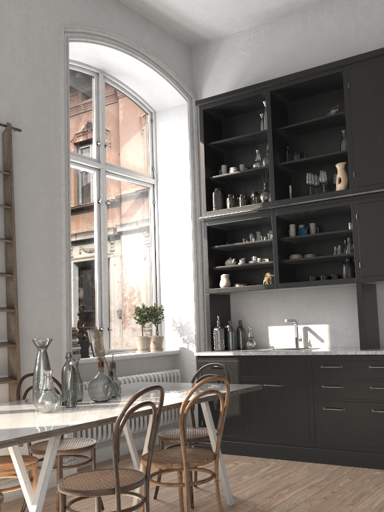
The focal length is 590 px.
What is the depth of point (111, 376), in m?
3.663
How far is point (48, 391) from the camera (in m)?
3.075
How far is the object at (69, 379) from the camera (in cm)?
343.8
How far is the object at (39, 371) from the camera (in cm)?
342.0
